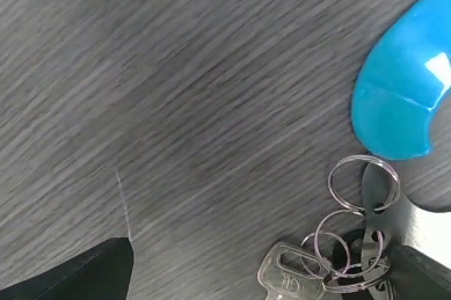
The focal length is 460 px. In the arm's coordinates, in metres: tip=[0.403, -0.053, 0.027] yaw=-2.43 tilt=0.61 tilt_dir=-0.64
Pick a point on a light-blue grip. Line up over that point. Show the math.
Light-blue grip: pixel (431, 50)
Where the gripper would land: (261, 243)
Error right in the image ≈ 0.051 m
Error up in the image ≈ 0.065 m
Image right, in the arm's axes = (cos(yaw), sin(yaw)) = (cos(-2.43), sin(-2.43)) = (-0.757, -0.653)
Image up, in the arm's axes = (-sin(yaw), cos(yaw)) = (0.653, -0.757)
Move = error right × image right + error up × image up = 0.051 × (-0.757, -0.653) + 0.065 × (0.653, -0.757) = (0.004, -0.083) m
Target = tip + move = (0.403, -0.053) + (0.004, -0.083) = (0.407, -0.136) m
Distance to move = √(0.004² + (-0.083)²) = 0.083 m
Lined up already (within 0.02 m)? 0.083 ≥ 0.02, so no
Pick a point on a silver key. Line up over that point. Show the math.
Silver key: pixel (290, 287)
Where the gripper would land: (261, 243)
Error right in the image ≈ 0.010 m
Error up in the image ≈ -0.017 m
Image right, in the arm's axes = (cos(yaw), sin(yaw)) = (cos(-2.43), sin(-2.43)) = (-0.757, -0.653)
Image up, in the arm's axes = (-sin(yaw), cos(yaw)) = (0.653, -0.757)
Move = error right × image right + error up × image up = 0.010 × (-0.757, -0.653) + (-0.017) × (0.653, -0.757) = (-0.019, 0.006) m
Target = tip + move = (0.403, -0.053) + (-0.019, 0.006) = (0.384, -0.047) m
Distance to move = √((-0.019)² + 0.006²) = 0.01992 m
Lined up already (within 0.02 m)? 0.01992 < 0.02, so yes
